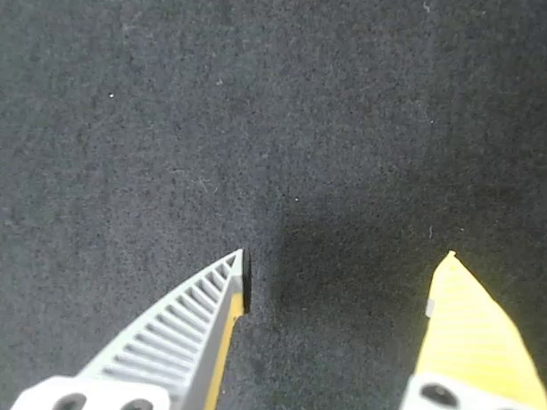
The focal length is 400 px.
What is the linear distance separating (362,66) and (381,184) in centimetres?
4.0

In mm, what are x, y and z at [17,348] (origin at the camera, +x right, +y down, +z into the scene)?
(-97, 54, 153)

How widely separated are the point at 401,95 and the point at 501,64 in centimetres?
3.3

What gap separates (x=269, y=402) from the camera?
145 mm

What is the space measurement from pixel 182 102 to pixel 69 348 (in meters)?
0.100

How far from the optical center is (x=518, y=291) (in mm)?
136

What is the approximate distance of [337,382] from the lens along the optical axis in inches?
5.61

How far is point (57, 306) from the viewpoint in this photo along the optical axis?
15.1cm

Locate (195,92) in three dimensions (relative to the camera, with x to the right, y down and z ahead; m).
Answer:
(-0.027, -0.040, 0.142)

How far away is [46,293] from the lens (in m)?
0.151

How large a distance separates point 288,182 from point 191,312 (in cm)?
5.9

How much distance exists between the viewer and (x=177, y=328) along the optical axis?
0.092m

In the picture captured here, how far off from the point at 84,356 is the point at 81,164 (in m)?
0.071

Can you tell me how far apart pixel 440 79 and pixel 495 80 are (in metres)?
0.017

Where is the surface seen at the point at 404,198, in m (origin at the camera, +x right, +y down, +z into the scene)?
(0.044, -0.002, 0.138)

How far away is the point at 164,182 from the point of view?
0.144m

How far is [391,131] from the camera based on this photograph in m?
0.137

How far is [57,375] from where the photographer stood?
15.1cm
